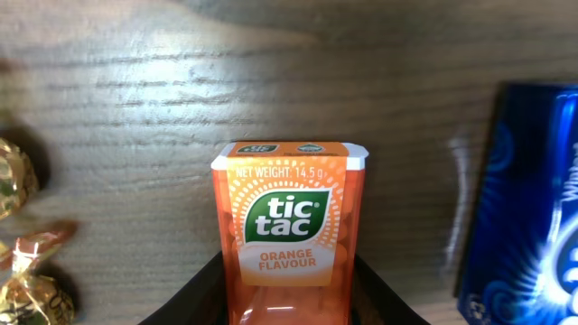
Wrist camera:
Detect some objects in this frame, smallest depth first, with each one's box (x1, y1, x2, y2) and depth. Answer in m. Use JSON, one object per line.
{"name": "blue package", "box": [458, 84, 578, 325], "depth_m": 0.073}
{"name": "gold wrapped candy", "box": [0, 222, 76, 325], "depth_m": 0.090}

